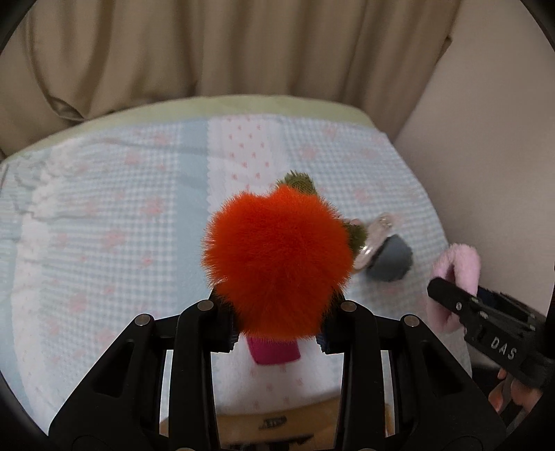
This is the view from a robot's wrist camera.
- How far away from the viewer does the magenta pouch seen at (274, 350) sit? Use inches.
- From where the picture was taken, the magenta pouch seen at (274, 350) is about 10.0 in away.
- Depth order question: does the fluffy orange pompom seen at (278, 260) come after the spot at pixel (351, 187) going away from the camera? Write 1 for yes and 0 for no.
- 0
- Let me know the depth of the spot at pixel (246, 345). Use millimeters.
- The depth of the spot at pixel (246, 345) is 281 mm.
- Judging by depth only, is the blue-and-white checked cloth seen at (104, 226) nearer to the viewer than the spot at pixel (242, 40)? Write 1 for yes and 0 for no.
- 1
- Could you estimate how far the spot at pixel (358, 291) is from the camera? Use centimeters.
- The depth of the spot at pixel (358, 291) is 34.8 cm.
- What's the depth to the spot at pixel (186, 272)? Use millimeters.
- In this image, the depth of the spot at pixel (186, 272) is roughly 317 mm.
